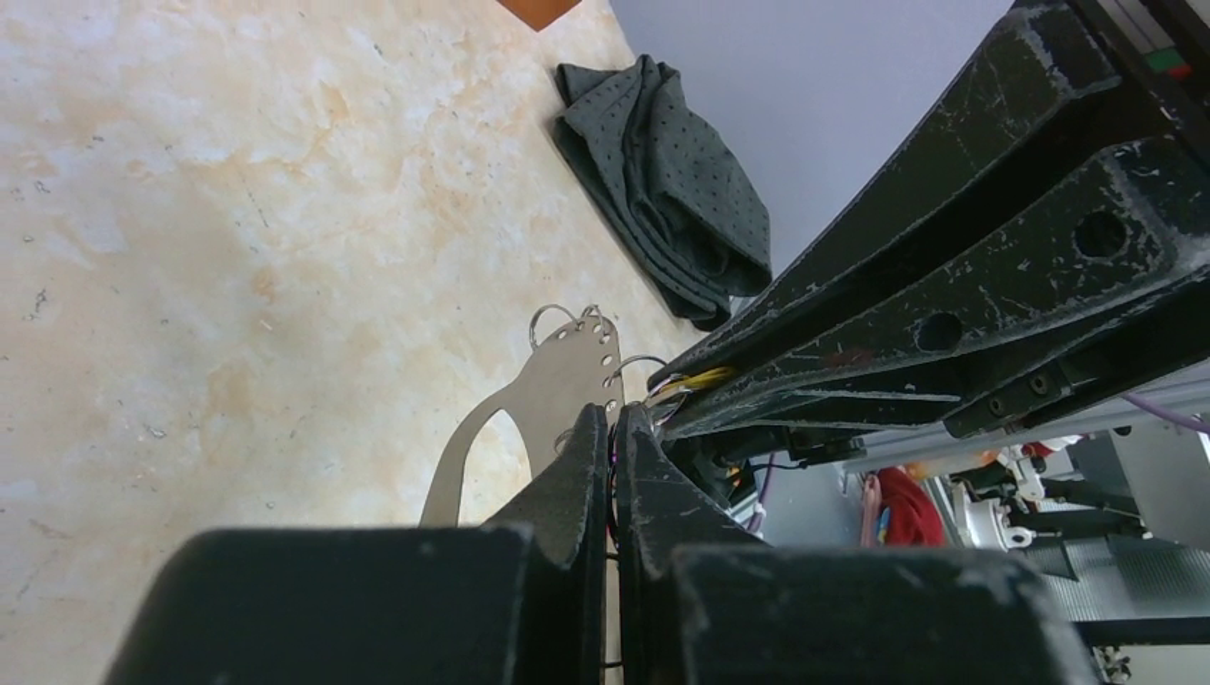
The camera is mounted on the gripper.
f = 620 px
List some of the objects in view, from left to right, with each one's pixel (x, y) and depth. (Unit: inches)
1. dark gray cloth: [664, 180], 20.3 in
2. red cloth: [915, 520], 30.3 in

